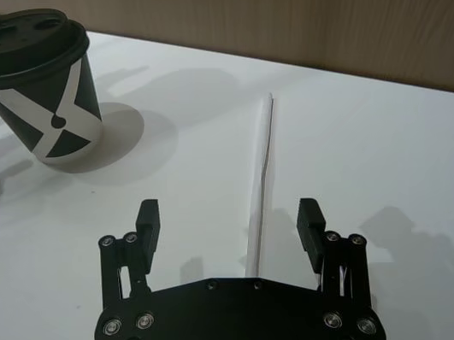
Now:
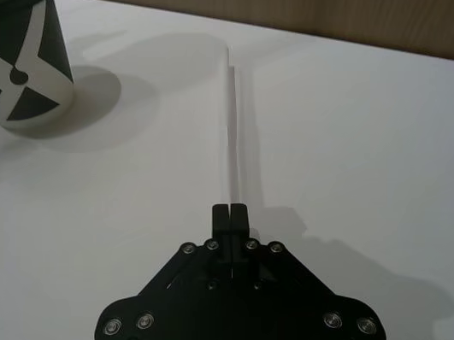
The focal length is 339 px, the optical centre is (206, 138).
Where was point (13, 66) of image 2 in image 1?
[54, 113]
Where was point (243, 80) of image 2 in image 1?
[253, 114]
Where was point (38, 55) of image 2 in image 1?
[75, 103]
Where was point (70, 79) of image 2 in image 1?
[99, 119]
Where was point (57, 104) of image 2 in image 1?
[89, 142]
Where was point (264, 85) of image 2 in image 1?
[273, 118]
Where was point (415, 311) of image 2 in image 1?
[406, 329]
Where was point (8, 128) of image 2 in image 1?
[46, 163]
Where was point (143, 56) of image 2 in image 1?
[162, 92]
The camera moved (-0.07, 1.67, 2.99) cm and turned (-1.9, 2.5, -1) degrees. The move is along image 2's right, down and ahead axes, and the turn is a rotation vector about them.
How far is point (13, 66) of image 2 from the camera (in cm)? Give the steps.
Same point in image 1: (54, 113)
Lens distortion: small
Without the rotation = (54, 113) rotated by (1.9, -2.5, 1) degrees = (36, 98)
Shift in y = 98 − 66 = 32 px
Pixels from centre = 98 − 138 = -40 px
Depth = (focal length × move down − pixels from centre × move ahead) ÷ shift = (339 × 1.67 − (-40) × 2.99) ÷ 32 = (566.13 − (-119.6)) ÷ 32 = 685.73 ÷ 32 = 21.4 cm
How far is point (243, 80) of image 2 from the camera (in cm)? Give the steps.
Same point in image 1: (253, 114)
Lens distortion: small
Without the rotation = (253, 114) rotated by (1.9, -2.5, 1) degrees = (239, 104)
Shift in y = 104 − 80 = 24 px
Pixels from centre = 104 − 138 = -34 px
Depth = (focal length × move down − pixels from centre × move ahead) ÷ shift = (339 × 1.67 − (-34) × 2.99) ÷ 24 = (566.13 − (-101.66)) ÷ 24 = 667.79 ÷ 24 = 27.8 cm
